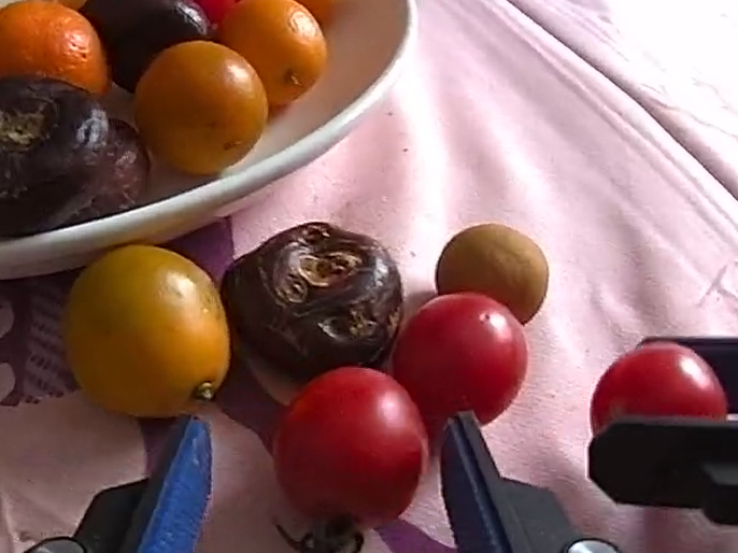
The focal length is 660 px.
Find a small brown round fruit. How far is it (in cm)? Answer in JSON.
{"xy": [493, 270], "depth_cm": 15.9}
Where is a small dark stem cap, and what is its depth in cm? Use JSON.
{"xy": [324, 544], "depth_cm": 12.7}
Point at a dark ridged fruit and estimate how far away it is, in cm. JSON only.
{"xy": [314, 295], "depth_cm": 15.0}
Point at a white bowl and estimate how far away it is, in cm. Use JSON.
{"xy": [367, 98], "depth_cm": 17.1}
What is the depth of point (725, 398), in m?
0.127
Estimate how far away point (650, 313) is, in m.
0.176
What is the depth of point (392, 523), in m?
0.135
